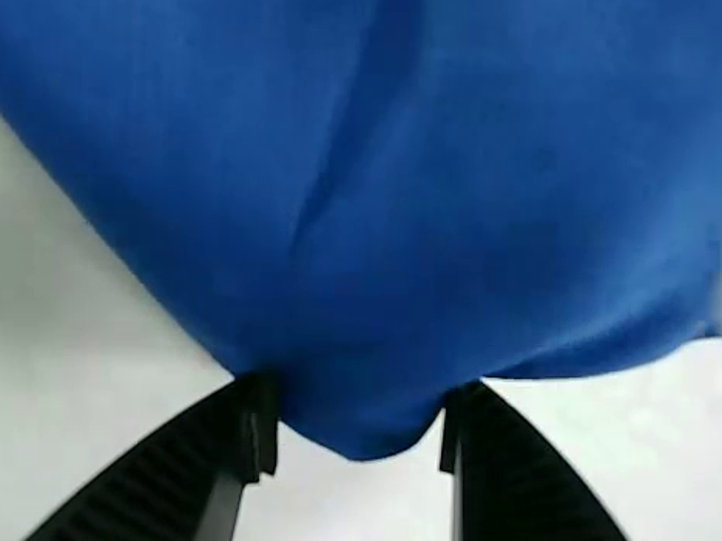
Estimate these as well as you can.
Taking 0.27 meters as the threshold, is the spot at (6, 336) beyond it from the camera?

No.

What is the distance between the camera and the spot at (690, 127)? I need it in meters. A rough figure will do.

0.12 meters.

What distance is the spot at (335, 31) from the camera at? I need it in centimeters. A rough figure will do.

11 centimeters.

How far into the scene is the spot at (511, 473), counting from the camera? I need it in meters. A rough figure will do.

0.10 meters.

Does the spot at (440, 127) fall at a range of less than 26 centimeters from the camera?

Yes.

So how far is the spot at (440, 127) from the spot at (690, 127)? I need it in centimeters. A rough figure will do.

4 centimeters.

